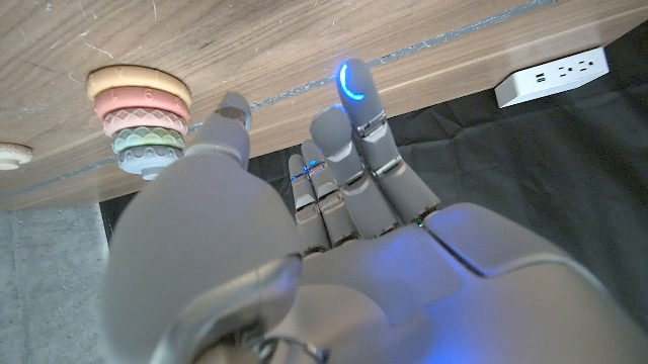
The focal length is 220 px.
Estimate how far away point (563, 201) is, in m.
0.459
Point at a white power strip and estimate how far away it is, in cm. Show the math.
Location: (568, 72)
Edges: (546, 62), (555, 92)
Size in pixels = √((555 - 546)² + (92 - 62)²) = 31 px
Physical size ≈ 5.6 cm
Distance = focal length · physical size / size in pixels = 220 · 5.6 / 31 = 39.7 cm
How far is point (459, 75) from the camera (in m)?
0.390
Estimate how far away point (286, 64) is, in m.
0.265
